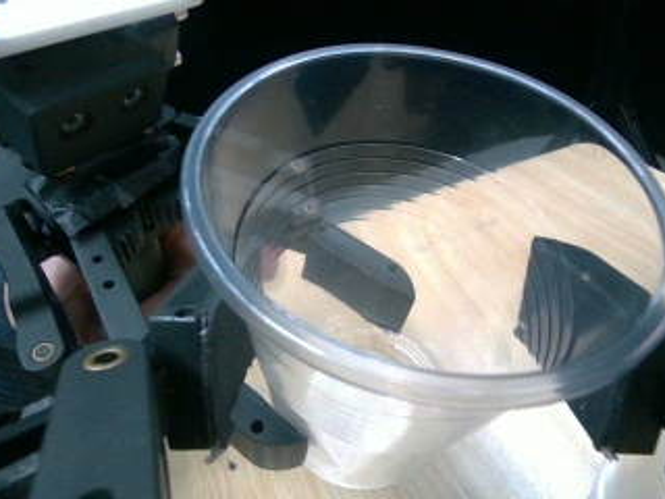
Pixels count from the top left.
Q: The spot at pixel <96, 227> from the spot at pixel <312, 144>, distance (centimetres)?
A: It's about 7.6 cm.
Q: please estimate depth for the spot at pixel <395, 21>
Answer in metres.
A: Looks like 0.844 m.
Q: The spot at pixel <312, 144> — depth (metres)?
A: Somewhere near 0.113 m.
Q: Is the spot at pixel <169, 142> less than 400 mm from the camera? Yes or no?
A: Yes
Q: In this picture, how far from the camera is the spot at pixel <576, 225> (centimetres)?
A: It's roughly 9.2 cm from the lens.
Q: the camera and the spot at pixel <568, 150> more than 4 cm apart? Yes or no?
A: Yes
